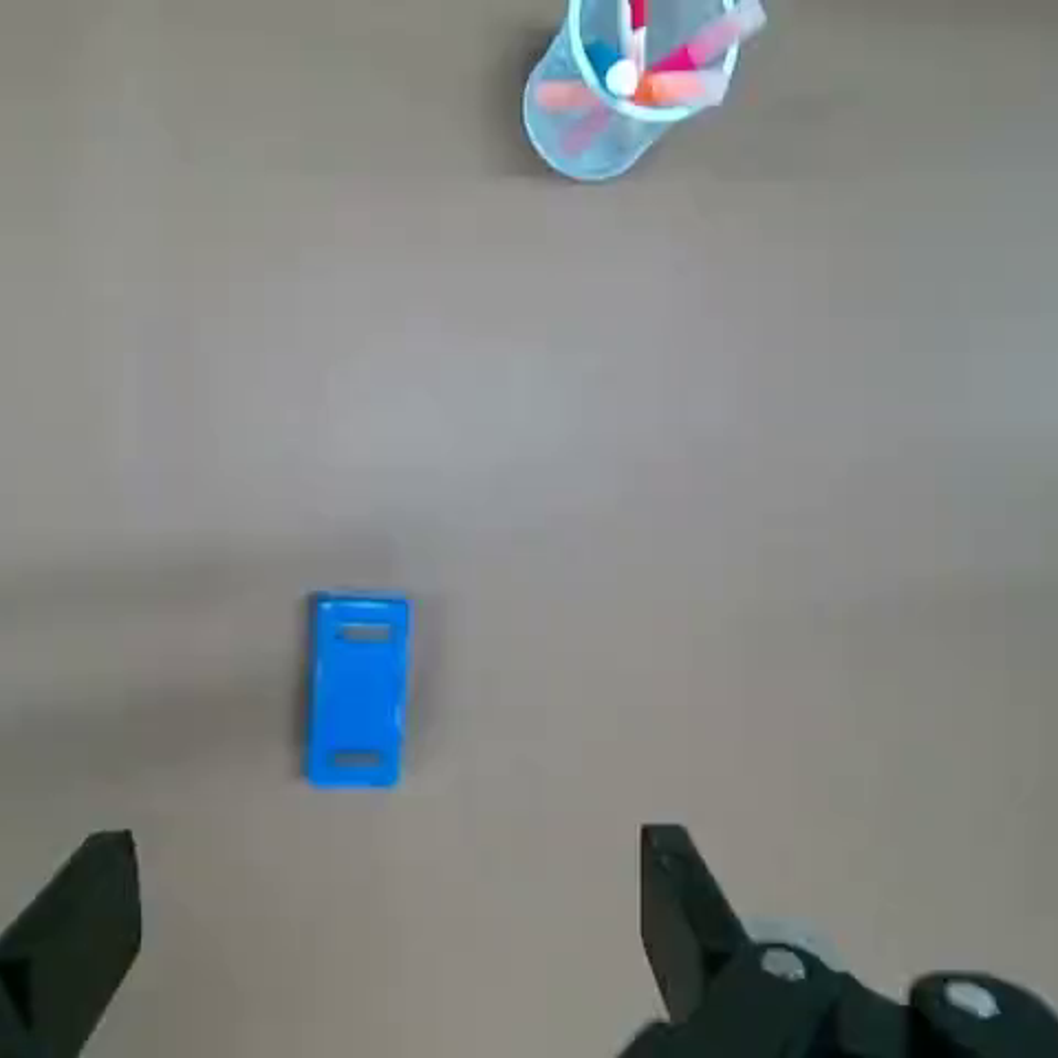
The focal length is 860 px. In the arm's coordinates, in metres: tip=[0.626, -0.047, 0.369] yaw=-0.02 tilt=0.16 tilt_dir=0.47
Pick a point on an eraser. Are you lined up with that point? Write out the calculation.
Eraser: pixel (358, 686)
Spot straight below the gripper: (348, 608)
Error right in the image ≈ 0.005 m
Error up in the image ≈ -0.044 m
Image right, in the arm's axes = (cos(yaw), sin(yaw)) = (cos(-0.02), sin(-0.02)) = (1.000, -0.020)
Image up, in the arm's axes = (-sin(yaw), cos(yaw)) = (0.020, 1.000)
Move = error right × image right + error up × image up = 0.005 × (1.000, -0.020) + (-0.044) × (0.020, 1.000) = (0.004, -0.044) m
Target = tip + move = (0.626, -0.047) + (0.004, -0.044) = (0.630, -0.091) m
Distance to move = √(0.004² + (-0.044)²) = 0.044 m
Lined up (within 0.02 m)? 0.044 ≥ 0.02, so no
